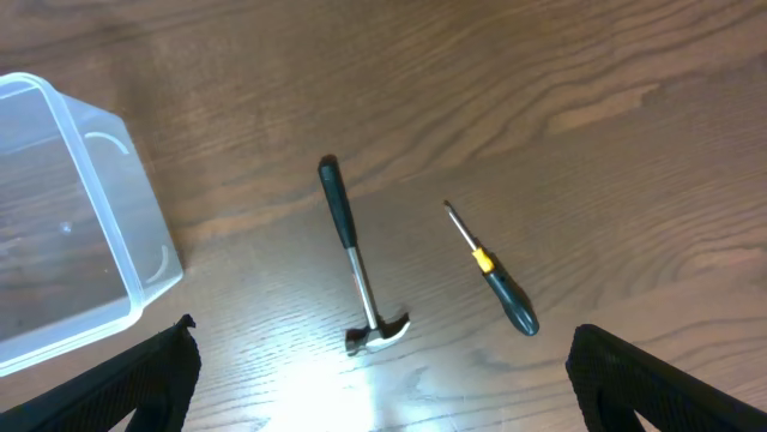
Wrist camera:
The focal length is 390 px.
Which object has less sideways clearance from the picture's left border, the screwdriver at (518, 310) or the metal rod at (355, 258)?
the metal rod
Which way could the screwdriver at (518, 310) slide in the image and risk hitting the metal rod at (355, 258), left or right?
left
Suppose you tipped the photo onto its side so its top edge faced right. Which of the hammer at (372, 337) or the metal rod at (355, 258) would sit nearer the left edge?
the hammer
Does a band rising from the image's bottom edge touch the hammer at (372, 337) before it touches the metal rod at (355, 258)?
yes
